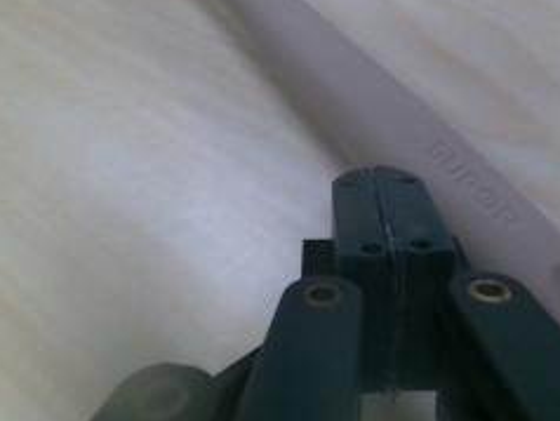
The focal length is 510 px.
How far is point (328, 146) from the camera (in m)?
0.124
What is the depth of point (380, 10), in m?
0.144
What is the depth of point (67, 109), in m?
0.135
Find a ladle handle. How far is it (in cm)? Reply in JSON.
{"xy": [384, 121], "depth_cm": 9.7}
